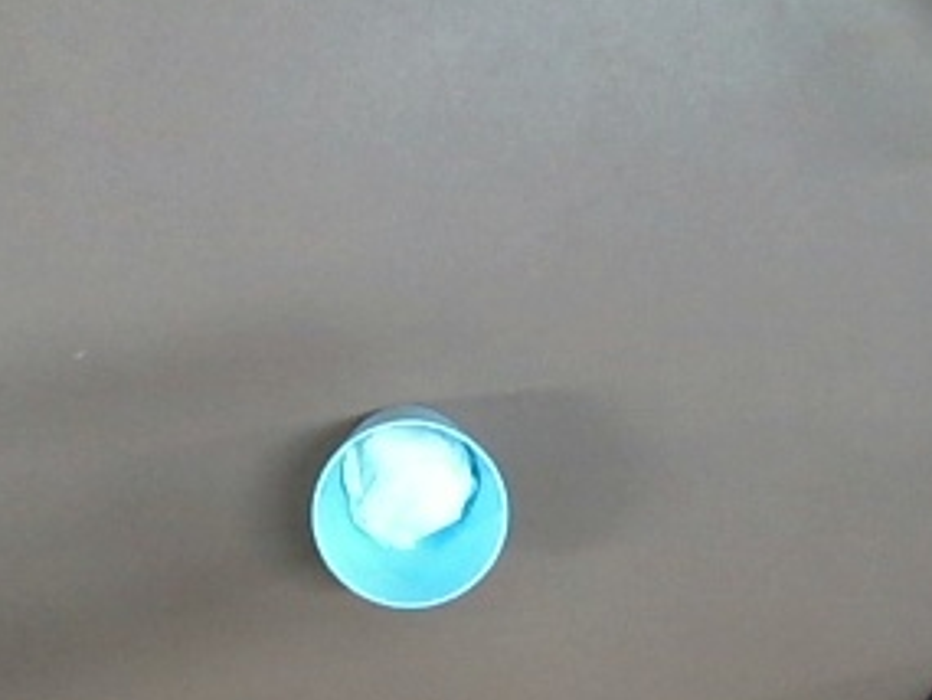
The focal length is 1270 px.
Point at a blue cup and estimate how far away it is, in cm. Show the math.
Position in the image: (397, 574)
Endpoints: (341, 446), (475, 580)
Size in the image = √((475 - 341)² + (580 - 446)²) = 190 px
Actual size ≈ 8.4 cm
Distance from the camera = focal length × actual size / size in the image = 1270 × 8.4 / 190 = 56.1 cm
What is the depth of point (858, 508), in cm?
58.1
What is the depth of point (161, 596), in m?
0.59
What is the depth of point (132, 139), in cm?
53.6
